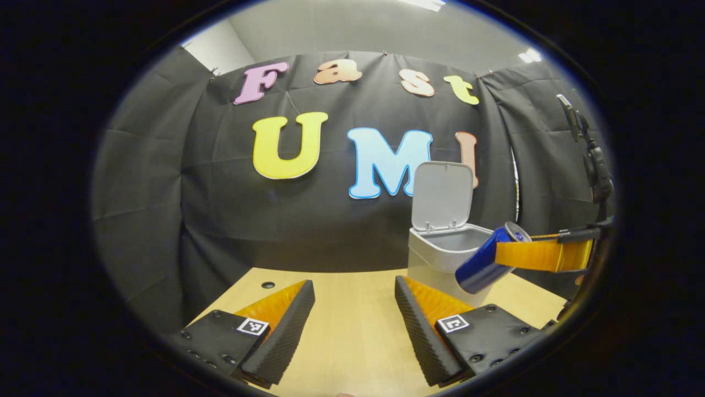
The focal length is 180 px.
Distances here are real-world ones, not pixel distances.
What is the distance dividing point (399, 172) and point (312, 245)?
1.724 ft

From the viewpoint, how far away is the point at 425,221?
0.48 metres

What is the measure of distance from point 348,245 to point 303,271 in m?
0.25

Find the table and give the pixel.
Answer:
(358,342)

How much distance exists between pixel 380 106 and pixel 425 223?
0.66 m

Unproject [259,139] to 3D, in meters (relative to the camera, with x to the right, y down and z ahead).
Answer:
(-0.411, -0.318, 0.662)

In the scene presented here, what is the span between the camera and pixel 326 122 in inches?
28.12

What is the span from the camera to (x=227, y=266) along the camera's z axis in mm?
673

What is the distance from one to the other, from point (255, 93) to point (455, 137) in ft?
3.57

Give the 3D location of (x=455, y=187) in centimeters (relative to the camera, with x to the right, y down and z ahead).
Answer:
(31.7, -5.4, 46.7)

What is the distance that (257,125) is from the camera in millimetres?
655

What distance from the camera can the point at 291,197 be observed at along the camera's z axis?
710mm

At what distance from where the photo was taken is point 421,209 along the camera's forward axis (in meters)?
0.47

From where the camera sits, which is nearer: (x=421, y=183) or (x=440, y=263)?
(x=440, y=263)

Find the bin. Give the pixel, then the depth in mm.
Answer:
[440,259], 288 mm

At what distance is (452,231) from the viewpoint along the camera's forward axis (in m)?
0.47

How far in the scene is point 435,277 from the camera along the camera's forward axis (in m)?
0.32

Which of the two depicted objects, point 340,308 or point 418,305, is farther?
point 340,308

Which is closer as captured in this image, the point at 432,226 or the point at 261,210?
the point at 432,226
